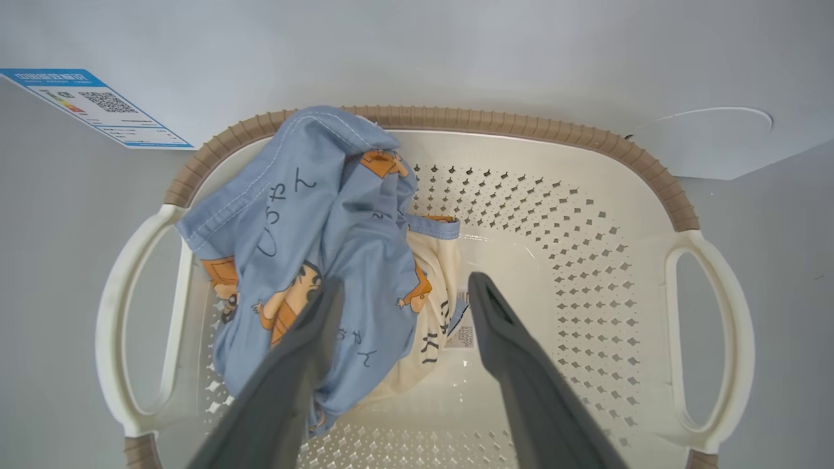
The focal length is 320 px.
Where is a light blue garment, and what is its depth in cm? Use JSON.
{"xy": [308, 222], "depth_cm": 14.4}
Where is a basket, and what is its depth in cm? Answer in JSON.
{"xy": [571, 207], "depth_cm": 22.9}
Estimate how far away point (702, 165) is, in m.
0.277
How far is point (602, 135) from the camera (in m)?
0.171
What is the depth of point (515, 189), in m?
0.234
